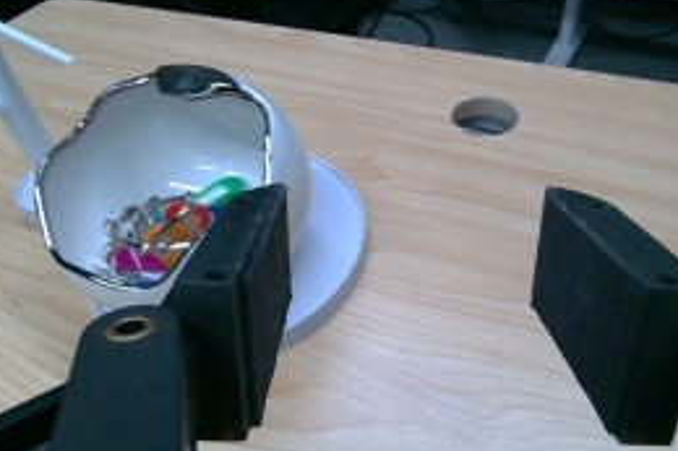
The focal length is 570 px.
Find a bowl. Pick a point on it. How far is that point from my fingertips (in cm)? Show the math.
Where the fingertips would meet: pixel (411, 243), depth ≈ 11.2 cm
Bowl: pixel (181, 139), depth ≈ 33.7 cm
Forward = object depth - fingertip depth = 33.7 - 11.2 = 22.5 cm
Right of the fingertips ≈ -11.9 cm
Down from the fingertips ≈ -4.9 cm
Total distance = √(forward² + right² + down²) = √(22.5² + (-11.9)² + (-4.9)²) = 25.9 cm
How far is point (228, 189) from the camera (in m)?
0.328
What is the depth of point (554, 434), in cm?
25.7
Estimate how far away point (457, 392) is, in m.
0.276
